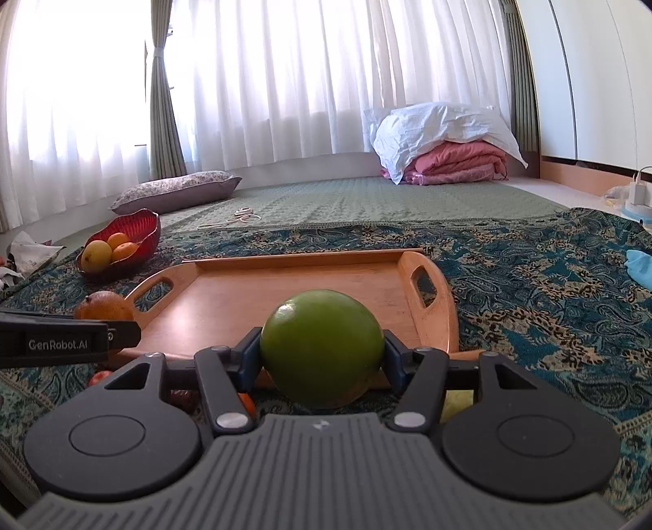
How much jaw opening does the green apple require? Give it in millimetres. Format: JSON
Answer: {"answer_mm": 50}
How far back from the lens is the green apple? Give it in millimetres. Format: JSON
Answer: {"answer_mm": 109}
